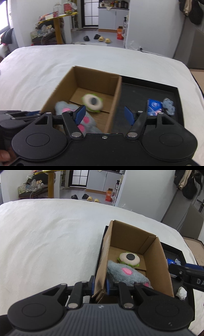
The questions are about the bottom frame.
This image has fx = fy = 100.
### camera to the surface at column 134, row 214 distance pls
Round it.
It's roughly 58 cm from the lens.

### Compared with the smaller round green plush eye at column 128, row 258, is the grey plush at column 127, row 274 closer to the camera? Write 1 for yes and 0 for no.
1

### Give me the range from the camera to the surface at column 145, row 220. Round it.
Close to 56 cm.

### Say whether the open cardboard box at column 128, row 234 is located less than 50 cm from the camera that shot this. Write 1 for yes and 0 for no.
1

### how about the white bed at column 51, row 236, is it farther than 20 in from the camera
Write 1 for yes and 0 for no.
0

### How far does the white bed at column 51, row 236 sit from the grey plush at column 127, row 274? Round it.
It's about 29 cm.

